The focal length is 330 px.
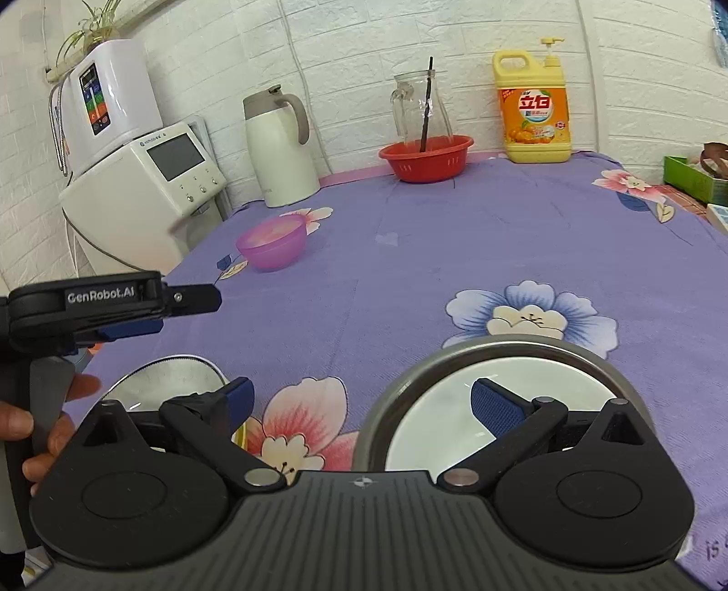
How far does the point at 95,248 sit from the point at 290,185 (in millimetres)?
614

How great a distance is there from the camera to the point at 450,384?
0.160 m

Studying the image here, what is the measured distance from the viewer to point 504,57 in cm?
50.2

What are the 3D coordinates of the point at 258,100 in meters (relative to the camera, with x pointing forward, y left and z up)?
(0.596, 0.221, 0.404)

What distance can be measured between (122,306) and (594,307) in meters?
0.325

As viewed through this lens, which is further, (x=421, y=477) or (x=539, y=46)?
(x=539, y=46)

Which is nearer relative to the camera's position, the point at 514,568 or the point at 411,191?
the point at 514,568

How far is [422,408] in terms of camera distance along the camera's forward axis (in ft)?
0.515

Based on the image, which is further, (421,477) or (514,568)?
(421,477)

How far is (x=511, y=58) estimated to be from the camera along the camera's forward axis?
1.672 feet

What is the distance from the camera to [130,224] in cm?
66.9

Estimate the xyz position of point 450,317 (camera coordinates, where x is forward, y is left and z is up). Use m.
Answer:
(0.279, -0.072, -0.018)

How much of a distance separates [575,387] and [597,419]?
8.5cm

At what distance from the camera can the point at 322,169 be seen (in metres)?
0.785

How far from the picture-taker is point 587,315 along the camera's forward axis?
0.234 m

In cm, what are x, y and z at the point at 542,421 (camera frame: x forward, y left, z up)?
(7.6, -4.6, -3.3)

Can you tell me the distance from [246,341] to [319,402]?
0.122 metres

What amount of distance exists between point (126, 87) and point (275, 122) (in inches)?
15.74

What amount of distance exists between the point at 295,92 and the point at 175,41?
399mm

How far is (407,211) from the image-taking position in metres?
0.494

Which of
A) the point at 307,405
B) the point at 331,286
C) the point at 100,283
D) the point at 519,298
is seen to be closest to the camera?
the point at 100,283

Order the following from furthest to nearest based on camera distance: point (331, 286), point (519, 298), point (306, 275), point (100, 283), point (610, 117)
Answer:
point (610, 117) > point (306, 275) > point (331, 286) > point (519, 298) > point (100, 283)

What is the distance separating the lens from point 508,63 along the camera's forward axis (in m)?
0.514
